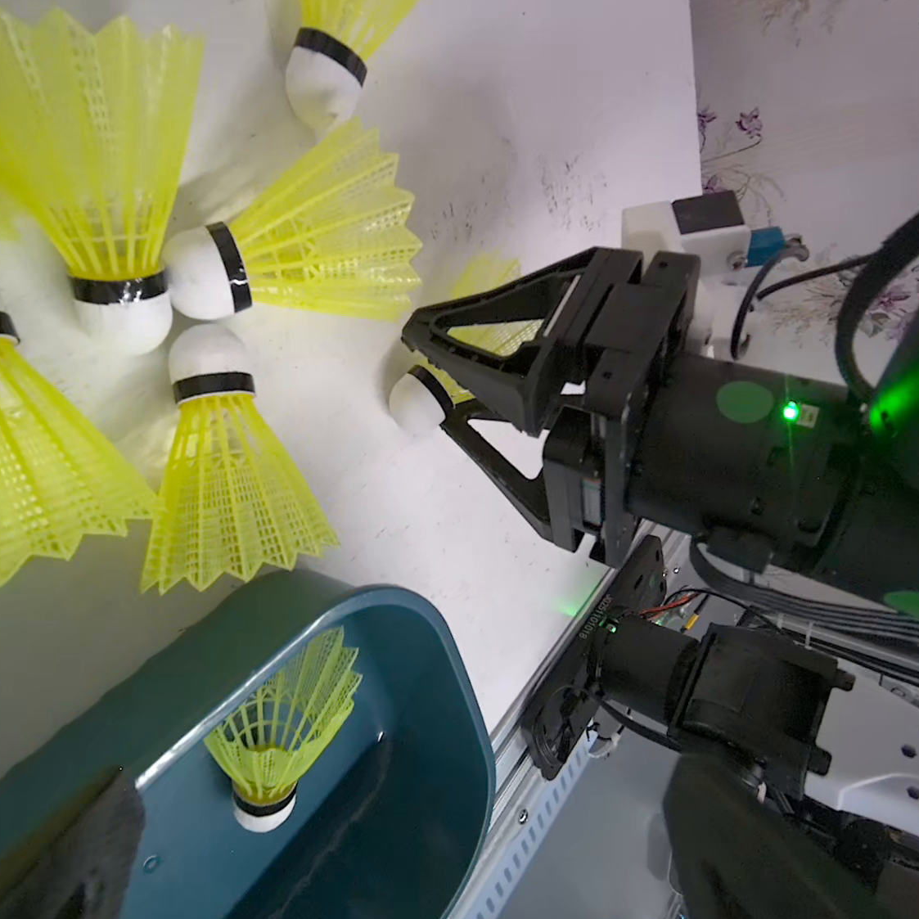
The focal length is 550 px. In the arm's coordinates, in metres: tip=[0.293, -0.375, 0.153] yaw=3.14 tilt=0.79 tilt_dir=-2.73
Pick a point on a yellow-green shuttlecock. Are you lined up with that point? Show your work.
Yellow-green shuttlecock: at (7, 474)
Spot straight below the gripper: (150, 576)
Offset right in the image ≈ -0.041 m
Offset up in the image ≈ 0.045 m
Image right, in the arm's axes = (cos(yaw), sin(yaw)) = (cos(3.14), sin(3.14)) = (-1.000, 0.002)
Image up, in the arm's axes = (-sin(yaw), cos(yaw)) = (-0.002, -1.000)
Move = offset right * image right + offset up * image up = -0.041 * (-1.000, 0.002) + 0.045 * (-0.002, -1.000) = (0.041, -0.045) m
Goal = tip + move = (0.293, -0.375) + (0.041, -0.045) = (0.334, -0.420) m
Distance to move = sqrt(0.041^2 + (-0.045)^2) = 0.061 m
Lined up (within 0.02 m)? 0.061 >= 0.02, so no
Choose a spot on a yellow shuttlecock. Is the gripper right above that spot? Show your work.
Yellow shuttlecock: at (84, 102)
Spot straight below the gripper: (150, 576)
Offset right in the image ≈ -0.019 m
Offset up in the image ≈ 0.123 m
Image right, in the arm's axes = (cos(yaw), sin(yaw)) = (cos(3.14), sin(3.14)) = (-1.000, 0.002)
Image up, in the arm's axes = (-sin(yaw), cos(yaw)) = (-0.002, -1.000)
Move = offset right * image right + offset up * image up = -0.019 * (-1.000, 0.002) + 0.123 * (-0.002, -1.000) = (0.019, -0.123) m
Goal = tip + move = (0.293, -0.375) + (0.019, -0.123) = (0.312, -0.498) m
Distance to move = sqrt(0.019^2 + (-0.123)^2) = 0.124 m
Lined up (within 0.02 m)? 0.124 >= 0.02, so no
